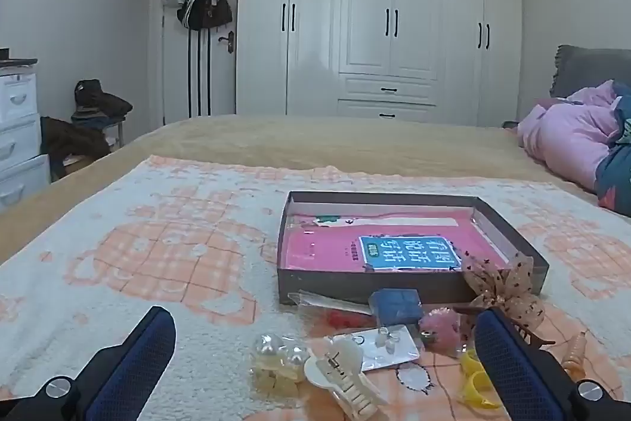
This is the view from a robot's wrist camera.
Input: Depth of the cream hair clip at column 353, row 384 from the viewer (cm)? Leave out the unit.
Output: 21.9
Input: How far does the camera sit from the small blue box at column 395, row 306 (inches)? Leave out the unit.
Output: 11.9
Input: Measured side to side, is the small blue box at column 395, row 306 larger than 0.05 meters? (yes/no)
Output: no
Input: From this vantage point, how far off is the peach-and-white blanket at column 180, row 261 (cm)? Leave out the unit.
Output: 40.5
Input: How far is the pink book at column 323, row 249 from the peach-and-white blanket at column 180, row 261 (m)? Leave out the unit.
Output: 0.177
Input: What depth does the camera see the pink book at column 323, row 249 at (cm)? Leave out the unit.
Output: 46.1
